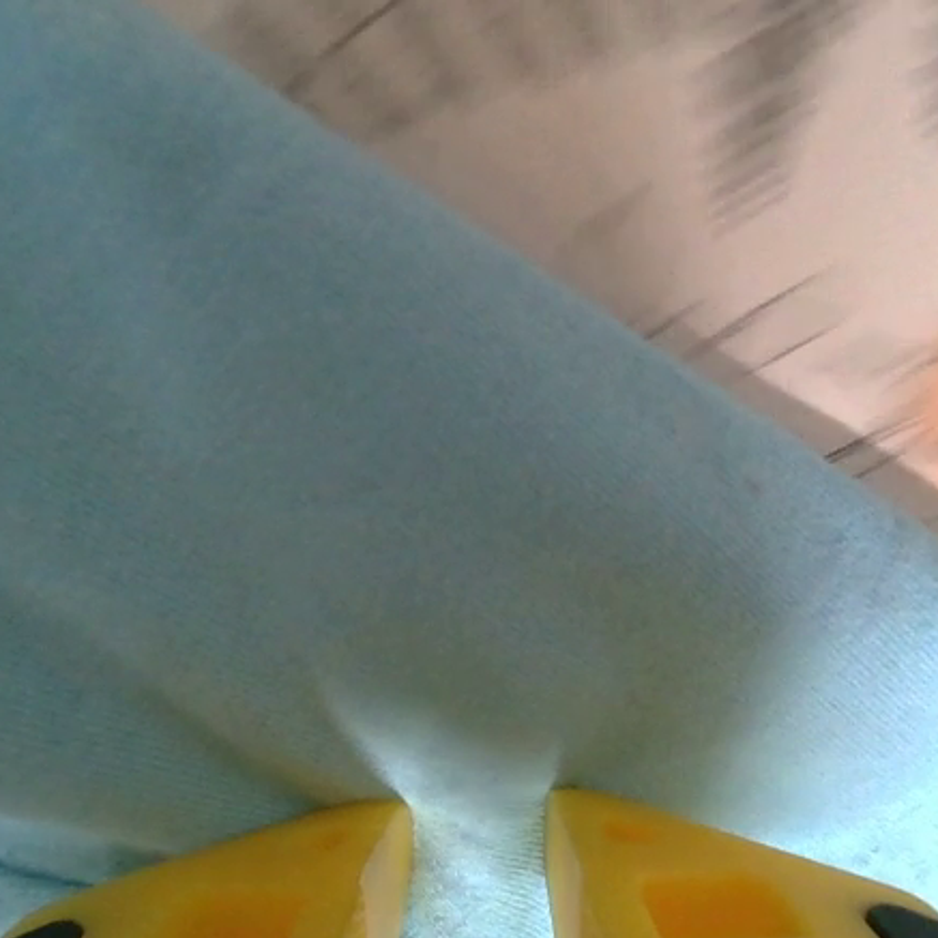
**Give me the side offset to the blue cloth at (215, 499), measured from the fingertips. Roughly is fine.**
Left: 2 centimetres

**In the wrist-mounted camera's picture, how far above or below the tool's aim does the blue cloth at (215, 499) appear? Roughly is fine.**
Up: 4 centimetres

